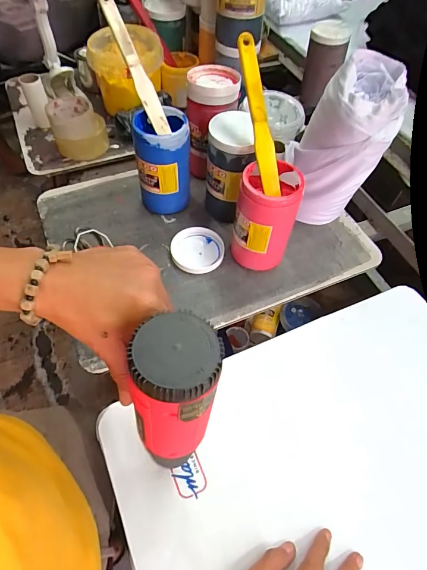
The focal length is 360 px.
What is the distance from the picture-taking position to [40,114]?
0.817 meters

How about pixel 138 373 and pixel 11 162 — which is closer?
pixel 138 373

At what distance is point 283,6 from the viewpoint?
3.855 feet

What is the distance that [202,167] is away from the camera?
29.15 inches

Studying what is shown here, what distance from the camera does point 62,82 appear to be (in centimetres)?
92.9

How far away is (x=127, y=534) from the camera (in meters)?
0.421

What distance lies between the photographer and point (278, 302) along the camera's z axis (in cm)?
60.5

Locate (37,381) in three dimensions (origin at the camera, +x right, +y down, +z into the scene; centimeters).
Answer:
(-64.7, 35.6, 132.0)

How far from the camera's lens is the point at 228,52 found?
74.2 centimetres

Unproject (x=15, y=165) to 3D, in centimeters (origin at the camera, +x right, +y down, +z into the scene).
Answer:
(-101.6, -61.5, 184.0)

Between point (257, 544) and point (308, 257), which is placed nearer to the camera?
point (257, 544)

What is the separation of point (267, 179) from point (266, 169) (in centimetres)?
1.7

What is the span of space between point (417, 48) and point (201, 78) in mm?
683

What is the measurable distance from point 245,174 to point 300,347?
281 millimetres

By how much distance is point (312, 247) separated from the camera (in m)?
0.670

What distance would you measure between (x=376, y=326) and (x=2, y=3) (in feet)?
4.570

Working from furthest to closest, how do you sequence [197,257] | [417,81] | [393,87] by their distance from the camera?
[417,81]
[197,257]
[393,87]

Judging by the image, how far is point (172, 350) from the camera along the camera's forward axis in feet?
0.859

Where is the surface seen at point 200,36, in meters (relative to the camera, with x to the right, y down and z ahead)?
(-0.031, -0.595, 0.859)

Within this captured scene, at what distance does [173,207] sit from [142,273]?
0.421 metres

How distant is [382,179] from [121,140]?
0.640 meters

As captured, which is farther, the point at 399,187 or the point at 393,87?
the point at 399,187

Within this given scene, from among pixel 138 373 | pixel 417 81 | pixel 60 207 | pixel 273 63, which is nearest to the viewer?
pixel 138 373
